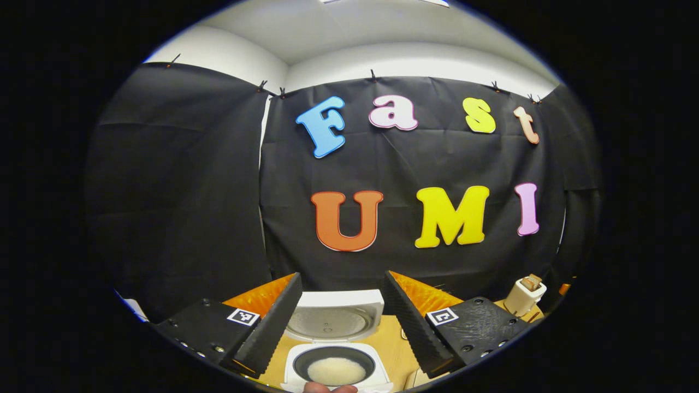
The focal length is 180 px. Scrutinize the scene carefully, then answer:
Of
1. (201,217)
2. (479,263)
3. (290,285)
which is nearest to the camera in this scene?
(290,285)

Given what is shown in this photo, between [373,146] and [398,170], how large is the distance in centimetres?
16.4

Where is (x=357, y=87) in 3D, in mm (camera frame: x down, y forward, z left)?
(-669, 745, -46)

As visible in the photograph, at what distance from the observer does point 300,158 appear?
774mm

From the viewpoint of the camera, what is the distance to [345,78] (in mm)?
807

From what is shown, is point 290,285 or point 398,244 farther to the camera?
point 398,244

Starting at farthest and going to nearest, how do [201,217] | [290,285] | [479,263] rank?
1. [479,263]
2. [201,217]
3. [290,285]

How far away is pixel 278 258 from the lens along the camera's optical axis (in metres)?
0.76

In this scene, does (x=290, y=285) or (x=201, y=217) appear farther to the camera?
(x=201, y=217)

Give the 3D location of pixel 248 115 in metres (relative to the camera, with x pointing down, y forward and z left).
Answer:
(-0.479, 0.684, 0.509)

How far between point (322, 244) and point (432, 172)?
1.916 feet

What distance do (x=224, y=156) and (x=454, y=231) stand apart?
104.8cm

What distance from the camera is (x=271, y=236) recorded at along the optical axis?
0.76 m

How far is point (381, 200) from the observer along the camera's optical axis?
711mm

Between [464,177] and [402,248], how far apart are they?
43.5 cm

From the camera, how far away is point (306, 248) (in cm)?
73.8

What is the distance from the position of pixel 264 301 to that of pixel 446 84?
1.09 m

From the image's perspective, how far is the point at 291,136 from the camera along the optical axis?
0.78 m

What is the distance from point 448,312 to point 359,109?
0.87 m

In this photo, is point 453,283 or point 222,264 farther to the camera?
point 453,283

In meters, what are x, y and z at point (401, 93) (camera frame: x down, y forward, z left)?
(-0.589, 0.688, -0.259)

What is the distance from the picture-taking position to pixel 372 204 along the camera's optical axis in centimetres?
71.6

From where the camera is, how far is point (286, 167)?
0.77 m
